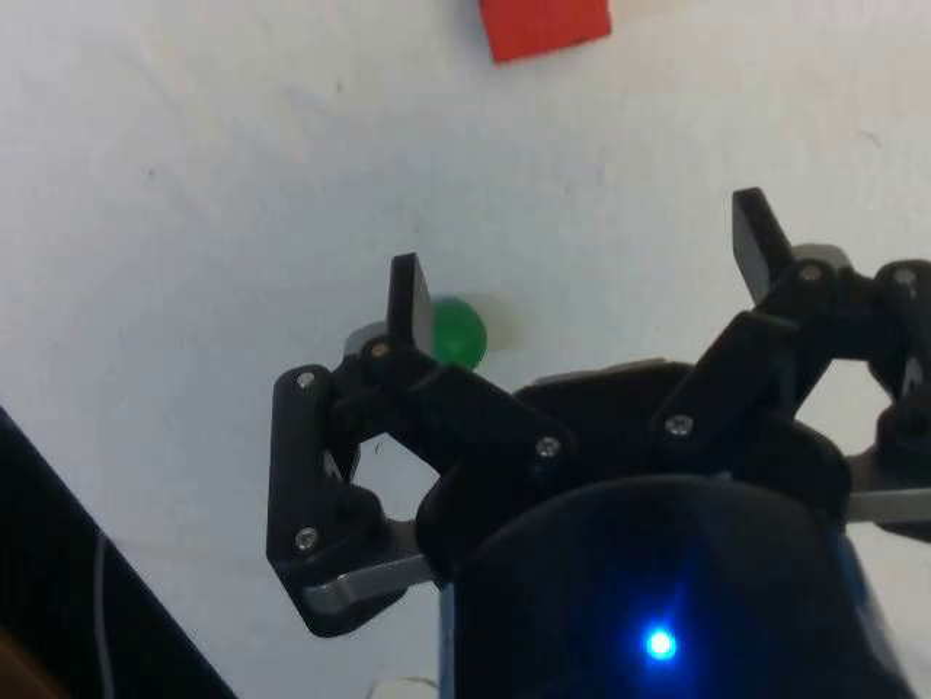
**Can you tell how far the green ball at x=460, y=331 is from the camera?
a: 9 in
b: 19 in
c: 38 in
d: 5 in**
b: 19 in

